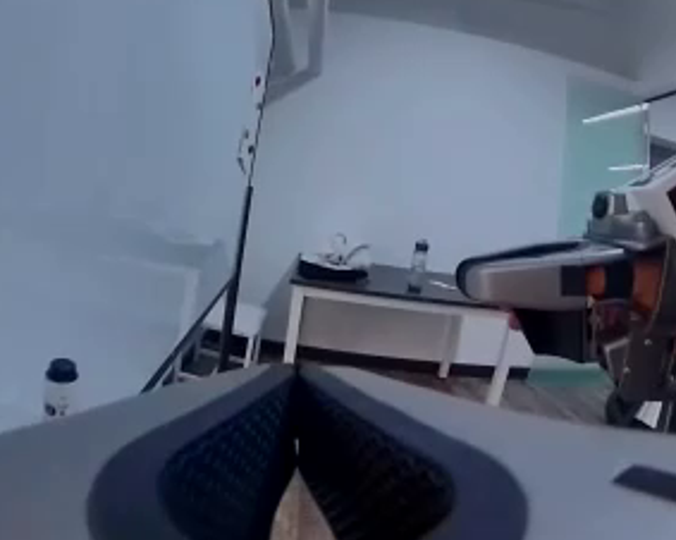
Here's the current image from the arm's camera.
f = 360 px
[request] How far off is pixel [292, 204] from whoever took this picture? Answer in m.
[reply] 2.319 meters from the camera.
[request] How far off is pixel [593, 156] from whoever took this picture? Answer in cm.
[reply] About 244.8 centimeters.
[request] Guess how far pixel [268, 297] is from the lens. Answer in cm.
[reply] It's roughly 241.3 centimeters from the lens.
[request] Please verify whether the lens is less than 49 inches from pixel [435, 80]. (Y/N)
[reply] N
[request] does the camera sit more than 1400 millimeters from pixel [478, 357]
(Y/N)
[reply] Y
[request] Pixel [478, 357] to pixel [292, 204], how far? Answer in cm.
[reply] About 177.0 centimeters apart.
